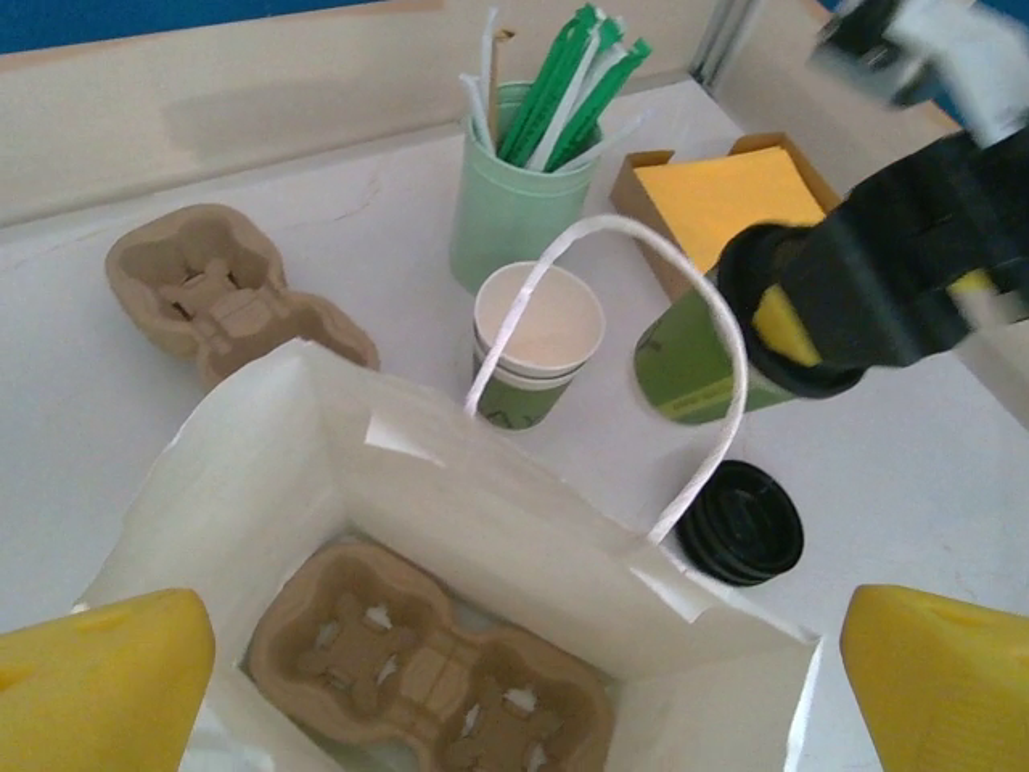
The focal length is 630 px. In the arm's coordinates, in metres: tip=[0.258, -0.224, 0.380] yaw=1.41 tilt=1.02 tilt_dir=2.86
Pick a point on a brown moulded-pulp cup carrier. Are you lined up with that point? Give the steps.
Brown moulded-pulp cup carrier: pixel (426, 666)
Going straight down, the gripper lands at: (419, 736)
Gap right in the picture ≈ 0.001 m
Gap up in the picture ≈ 0.038 m
Picture right, in the arm's axes = (cos(yaw), sin(yaw)) = (cos(1.41), sin(1.41)) = (0.160, 0.987)
Picture up, in the arm's axes = (-sin(yaw), cos(yaw)) = (-0.987, 0.160)
Move = gap right × picture right + gap up × picture up = 0.001 × (0.160, 0.987) + 0.038 × (-0.987, 0.160) = (-0.037, 0.007) m
Target = tip + move = (0.258, -0.224) + (-0.037, 0.007) = (0.221, -0.217) m
Length of the move = √((-0.037)² + 0.007²) = 0.038 m
Lined up (within 0.02 m)? 0.038 ≥ 0.02, so no
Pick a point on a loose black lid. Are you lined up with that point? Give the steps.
Loose black lid: pixel (740, 521)
Going straight down, the gripper lands at: (419, 736)
Gap right in the picture ≈ 0.234 m
Gap up in the picture ≈ 0.147 m
Picture right, in the arm's axes = (cos(yaw), sin(yaw)) = (cos(1.41), sin(1.41)) = (0.160, 0.987)
Picture up, in the arm's axes = (-sin(yaw), cos(yaw)) = (-0.987, 0.160)
Move = gap right × picture right + gap up × picture up = 0.234 × (0.160, 0.987) + 0.147 × (-0.987, 0.160) = (-0.108, 0.254) m
Target = tip + move = (0.258, -0.224) + (-0.108, 0.254) = (0.150, 0.030) m
Length of the move = √((-0.108)² + 0.254²) = 0.276 m
Lined up (within 0.02 m)? 0.276 ≥ 0.02, so no
